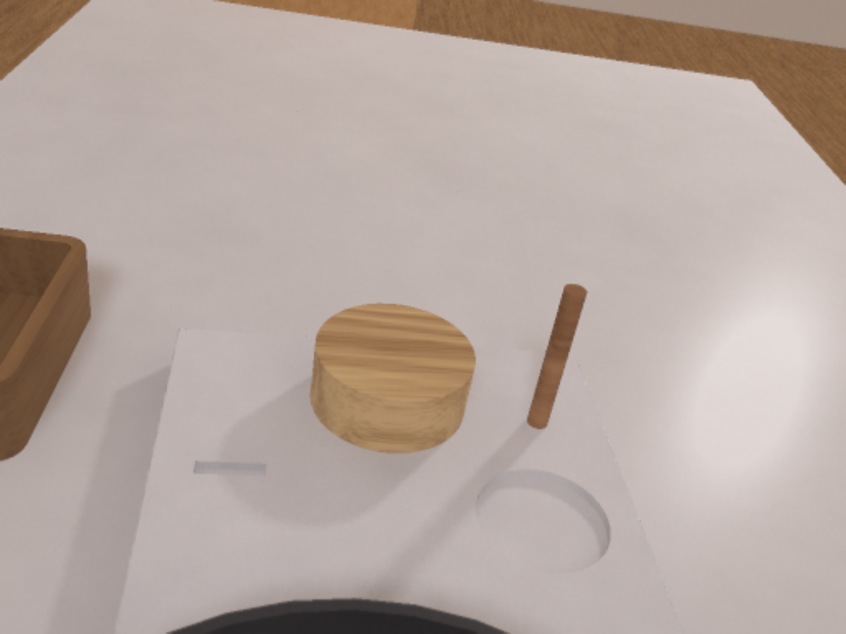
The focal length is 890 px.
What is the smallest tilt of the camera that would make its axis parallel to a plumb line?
Approximately 56 degrees.

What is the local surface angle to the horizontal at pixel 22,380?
Approximately 90 degrees.

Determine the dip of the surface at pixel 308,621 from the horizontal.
Approximately 74 degrees.

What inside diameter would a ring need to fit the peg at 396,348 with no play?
Approximately 5 cm.

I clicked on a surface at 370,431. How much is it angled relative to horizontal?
Approximately 90 degrees.

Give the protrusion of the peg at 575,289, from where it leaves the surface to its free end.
Approximately 5 cm.

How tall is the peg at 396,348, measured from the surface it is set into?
Approximately 2 cm.

